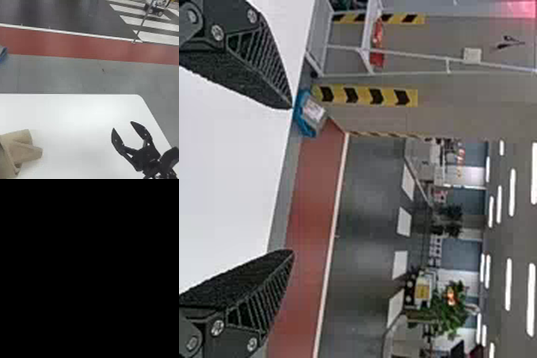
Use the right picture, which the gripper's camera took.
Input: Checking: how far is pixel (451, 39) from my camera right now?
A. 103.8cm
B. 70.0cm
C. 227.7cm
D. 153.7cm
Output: C
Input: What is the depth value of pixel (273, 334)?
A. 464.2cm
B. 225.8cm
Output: B
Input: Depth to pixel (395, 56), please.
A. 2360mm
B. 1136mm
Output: A
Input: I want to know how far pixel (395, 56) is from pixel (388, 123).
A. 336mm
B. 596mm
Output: B
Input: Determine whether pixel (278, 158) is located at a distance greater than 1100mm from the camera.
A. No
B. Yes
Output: A
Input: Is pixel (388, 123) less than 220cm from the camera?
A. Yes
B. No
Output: B
